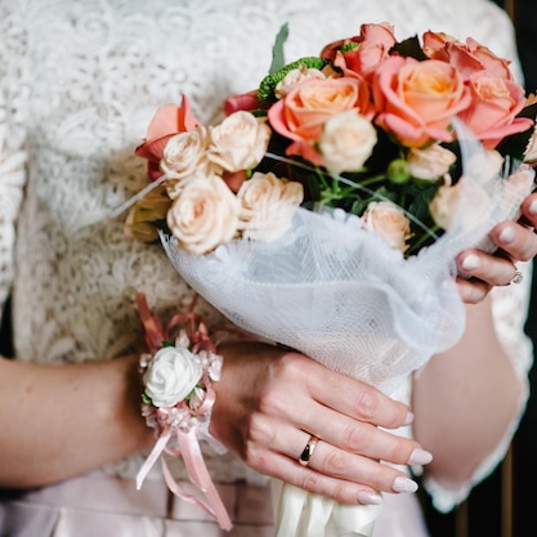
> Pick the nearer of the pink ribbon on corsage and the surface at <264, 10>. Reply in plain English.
Should be the pink ribbon on corsage.
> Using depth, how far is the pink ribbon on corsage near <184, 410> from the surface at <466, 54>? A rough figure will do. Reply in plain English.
~290 mm
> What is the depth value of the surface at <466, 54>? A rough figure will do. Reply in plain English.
It's roughly 721 mm from the lens.
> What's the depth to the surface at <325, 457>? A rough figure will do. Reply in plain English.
It's about 768 mm away.
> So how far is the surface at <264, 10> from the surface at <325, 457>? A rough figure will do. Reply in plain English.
My estimate is 365 mm.
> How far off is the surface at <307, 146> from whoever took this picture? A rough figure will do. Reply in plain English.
About 682 mm.
